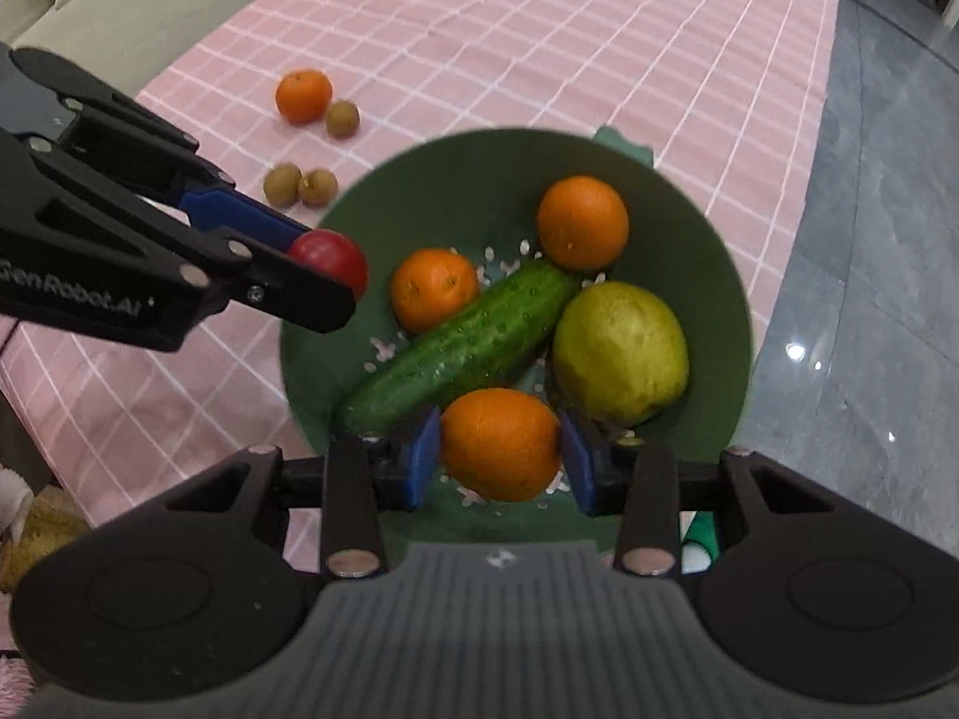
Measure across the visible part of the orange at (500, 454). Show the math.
Actual size ≈ 3.5 cm
Edges: (500, 387), (500, 501)
Size in pixels = 501 - 387 = 114 px
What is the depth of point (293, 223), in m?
0.169
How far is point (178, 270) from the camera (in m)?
0.086
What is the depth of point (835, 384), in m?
0.696
